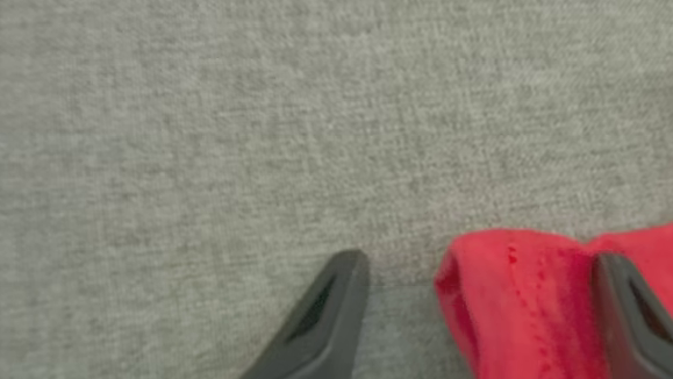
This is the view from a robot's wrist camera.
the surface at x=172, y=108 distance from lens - 10.6 cm.
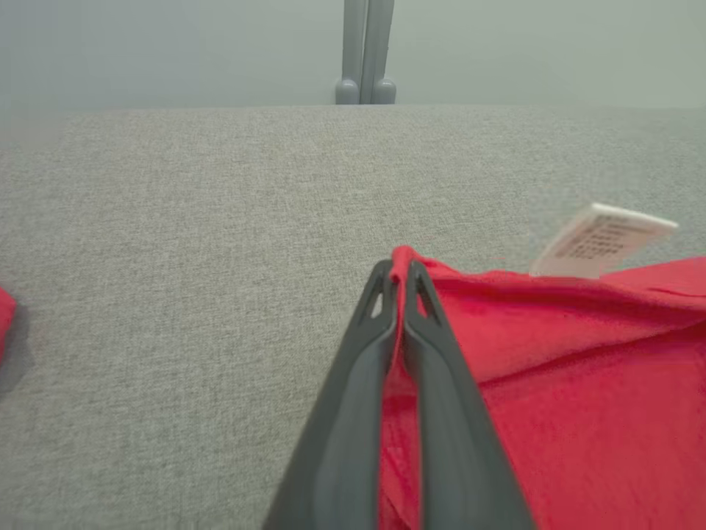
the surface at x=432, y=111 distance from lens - 31.1 cm.
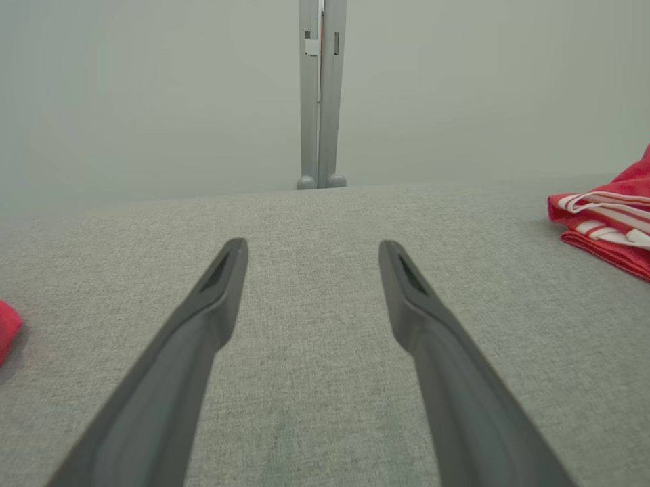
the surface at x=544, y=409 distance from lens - 16.3 cm.
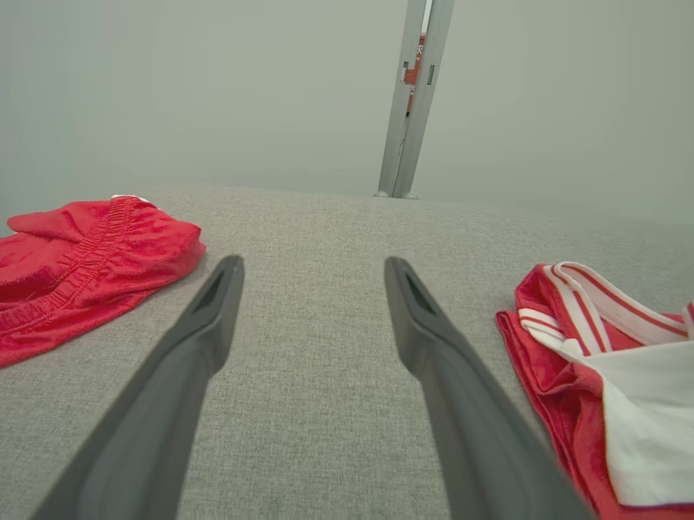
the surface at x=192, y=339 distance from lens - 7.3 cm.
